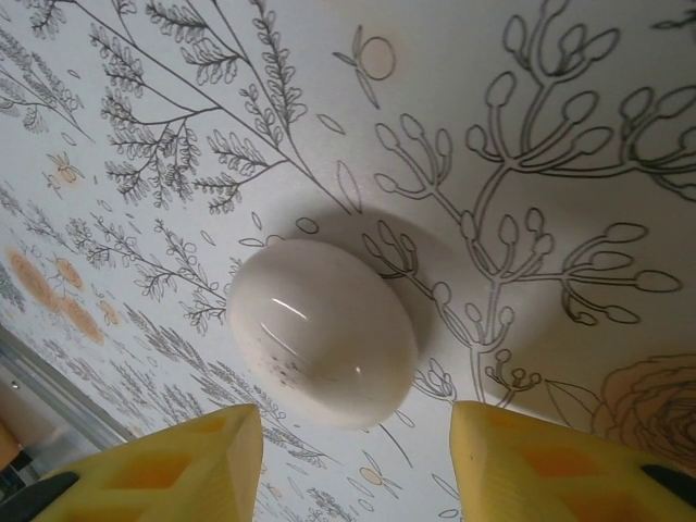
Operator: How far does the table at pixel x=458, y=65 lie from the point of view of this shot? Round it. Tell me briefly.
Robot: Roughly 7 cm.
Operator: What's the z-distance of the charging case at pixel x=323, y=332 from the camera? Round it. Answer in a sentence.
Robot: It's 9 cm away.
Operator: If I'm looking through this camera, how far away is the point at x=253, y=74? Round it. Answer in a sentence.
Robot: The camera is 9 cm from the point at x=253, y=74.
